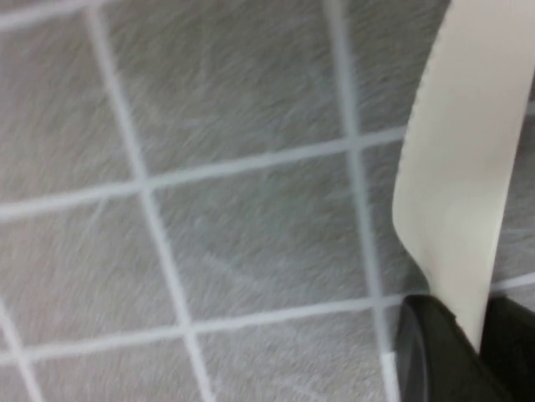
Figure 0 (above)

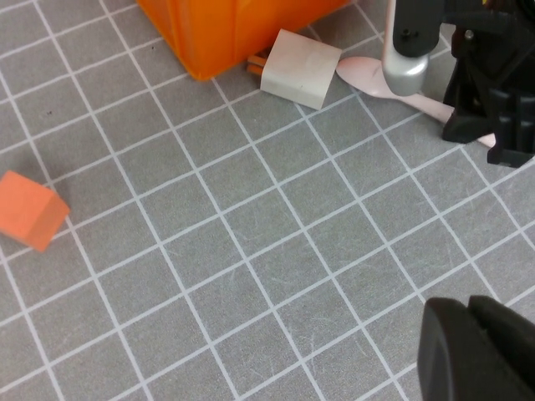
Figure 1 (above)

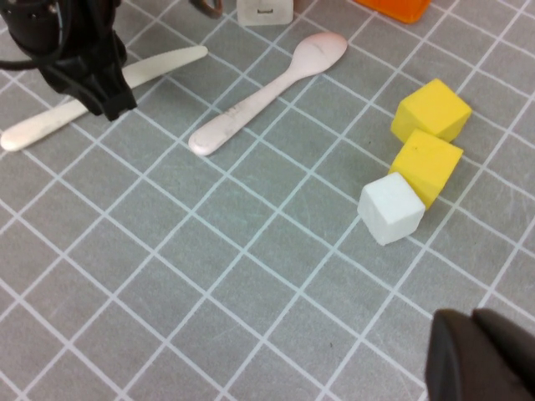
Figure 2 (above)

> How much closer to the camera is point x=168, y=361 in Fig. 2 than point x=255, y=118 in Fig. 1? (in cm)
8.1 centimetres
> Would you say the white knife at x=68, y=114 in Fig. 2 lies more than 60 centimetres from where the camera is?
no
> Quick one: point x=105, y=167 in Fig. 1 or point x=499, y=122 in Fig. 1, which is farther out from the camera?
point x=105, y=167 in Fig. 1
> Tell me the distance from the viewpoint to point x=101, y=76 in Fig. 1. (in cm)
41.2 centimetres
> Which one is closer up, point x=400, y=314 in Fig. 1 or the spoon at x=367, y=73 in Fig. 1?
point x=400, y=314 in Fig. 1
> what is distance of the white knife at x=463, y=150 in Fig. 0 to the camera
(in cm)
11.5 centimetres
